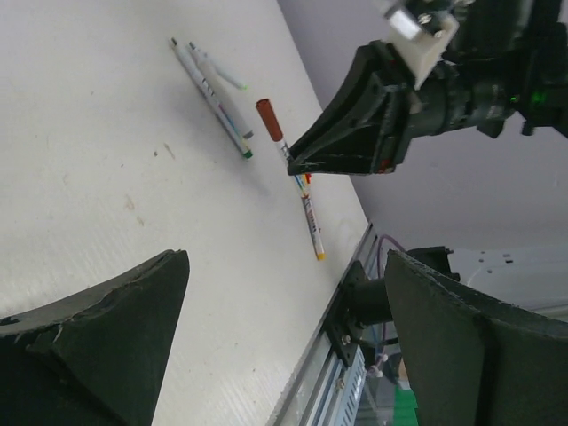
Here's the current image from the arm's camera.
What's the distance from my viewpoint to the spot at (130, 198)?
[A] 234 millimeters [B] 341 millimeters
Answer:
[A] 234 millimeters
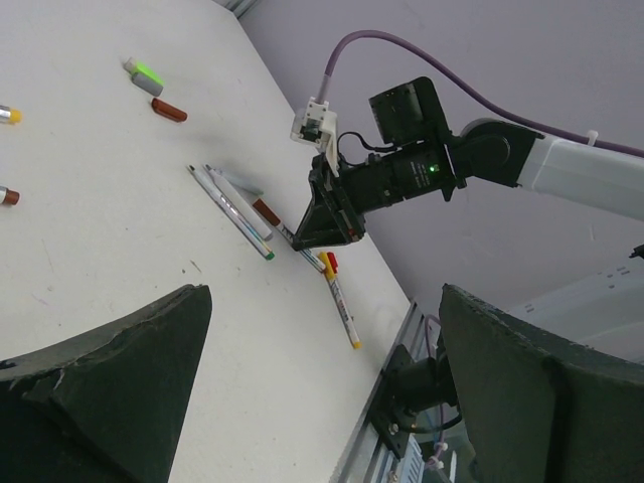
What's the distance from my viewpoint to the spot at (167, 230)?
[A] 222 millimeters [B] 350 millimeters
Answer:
[B] 350 millimeters
